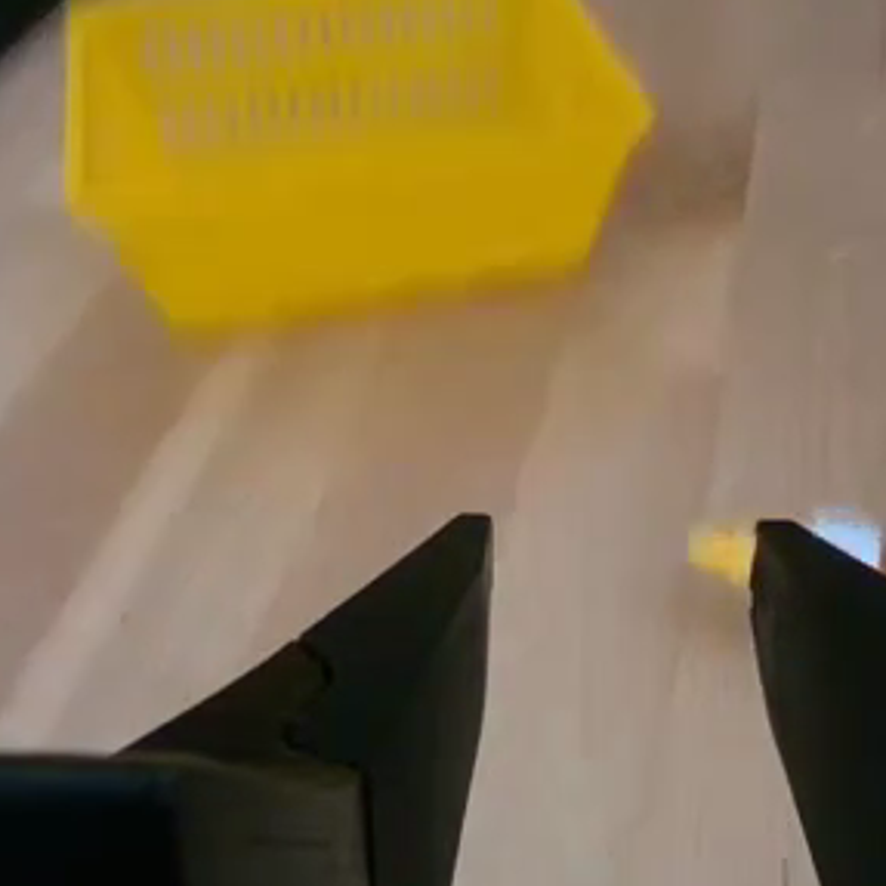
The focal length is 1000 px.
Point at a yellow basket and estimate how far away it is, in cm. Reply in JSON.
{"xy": [350, 115], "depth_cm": 34.7}
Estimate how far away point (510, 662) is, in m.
0.224
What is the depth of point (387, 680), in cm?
6.8
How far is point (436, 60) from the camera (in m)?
0.344
